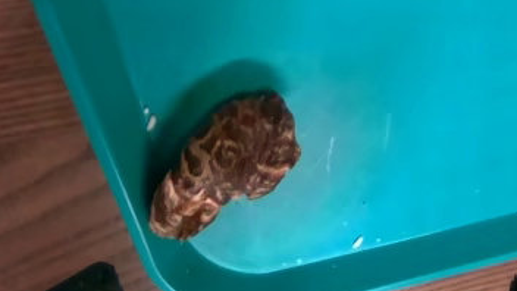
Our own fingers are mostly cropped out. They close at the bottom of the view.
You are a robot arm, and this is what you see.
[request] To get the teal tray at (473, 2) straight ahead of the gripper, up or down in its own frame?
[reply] Shift up.
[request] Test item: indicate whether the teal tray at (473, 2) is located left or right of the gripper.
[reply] Right, judging by the image.
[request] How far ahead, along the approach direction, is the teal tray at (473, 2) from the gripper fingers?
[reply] About 11.1 cm.
